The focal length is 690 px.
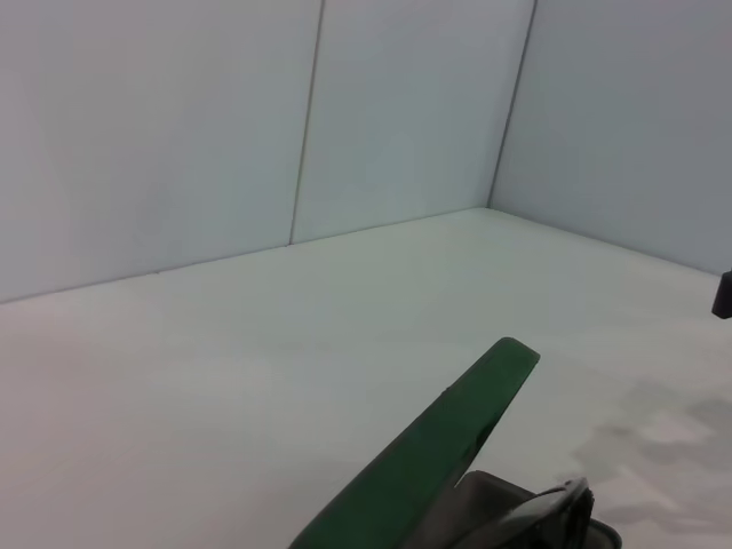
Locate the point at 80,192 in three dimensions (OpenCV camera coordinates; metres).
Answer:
(-0.162, -0.050, 0.409)

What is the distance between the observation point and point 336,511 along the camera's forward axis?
0.153 m

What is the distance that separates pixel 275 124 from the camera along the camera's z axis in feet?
1.715

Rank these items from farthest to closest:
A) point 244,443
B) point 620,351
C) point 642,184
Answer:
point 642,184 → point 620,351 → point 244,443

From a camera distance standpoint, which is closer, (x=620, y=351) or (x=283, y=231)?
(x=620, y=351)

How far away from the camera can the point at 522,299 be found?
57.3 cm

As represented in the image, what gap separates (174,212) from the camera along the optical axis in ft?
1.548

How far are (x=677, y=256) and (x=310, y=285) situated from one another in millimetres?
472

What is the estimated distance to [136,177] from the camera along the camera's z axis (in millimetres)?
438

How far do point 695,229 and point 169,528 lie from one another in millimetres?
683

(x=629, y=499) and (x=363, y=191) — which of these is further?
(x=363, y=191)

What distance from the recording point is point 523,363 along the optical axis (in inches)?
10.02

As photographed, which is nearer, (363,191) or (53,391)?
(53,391)

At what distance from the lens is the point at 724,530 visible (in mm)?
315

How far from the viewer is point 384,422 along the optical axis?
0.351 meters

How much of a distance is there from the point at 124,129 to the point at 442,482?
32.2 centimetres

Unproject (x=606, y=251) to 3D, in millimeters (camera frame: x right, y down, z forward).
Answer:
(277, -30, 782)

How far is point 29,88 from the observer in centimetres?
36.4

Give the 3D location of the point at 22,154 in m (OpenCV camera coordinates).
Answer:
(-0.178, -0.065, 0.373)

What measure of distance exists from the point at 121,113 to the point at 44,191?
64mm

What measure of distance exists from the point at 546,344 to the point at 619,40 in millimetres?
449

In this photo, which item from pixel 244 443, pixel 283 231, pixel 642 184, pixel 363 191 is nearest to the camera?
pixel 244 443

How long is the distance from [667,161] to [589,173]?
85 millimetres
